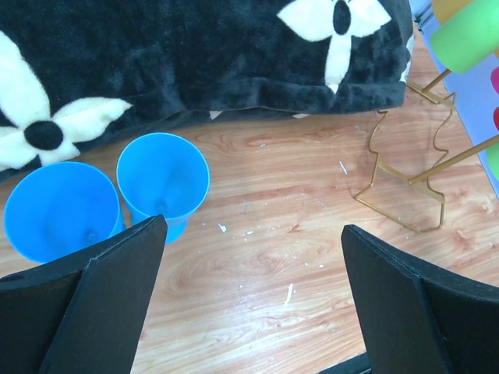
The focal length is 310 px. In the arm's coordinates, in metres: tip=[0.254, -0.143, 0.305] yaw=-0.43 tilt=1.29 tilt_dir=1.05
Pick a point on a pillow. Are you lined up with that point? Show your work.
Pillow: at (94, 70)
Spot straight below the gripper: (187, 284)
Error right in the picture ≈ -0.126 m
Error up in the picture ≈ 0.171 m
Picture right, in the arm's axes = (cos(yaw), sin(yaw)) = (cos(-0.43), sin(-0.43)) = (0.909, -0.417)
Picture up, in the arm's axes = (-sin(yaw), cos(yaw)) = (0.417, 0.909)
Move = error right × picture right + error up × picture up = -0.126 × (0.909, -0.417) + 0.171 × (0.417, 0.909) = (-0.043, 0.208) m
New position = tip + move = (0.254, -0.143) + (-0.043, 0.208) = (0.211, 0.065) m
Distance to move = √((-0.043)² + 0.208²) = 0.212 m
Lined up (within 0.02 m)? 0.212 ≥ 0.02, so no
